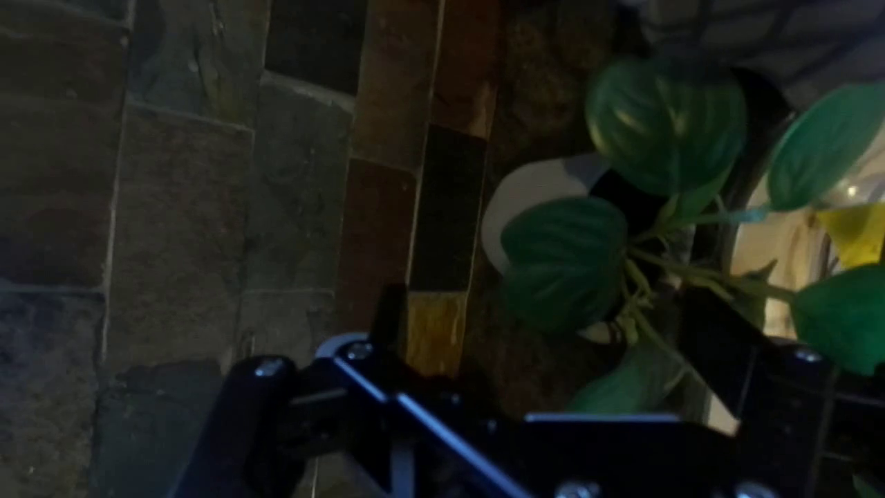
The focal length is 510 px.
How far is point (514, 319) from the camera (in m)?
0.299
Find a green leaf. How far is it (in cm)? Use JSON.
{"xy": [563, 239], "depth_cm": 17.1}
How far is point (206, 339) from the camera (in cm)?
21.7
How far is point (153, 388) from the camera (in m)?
0.205
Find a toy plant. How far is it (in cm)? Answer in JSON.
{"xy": [665, 104], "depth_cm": 15.8}
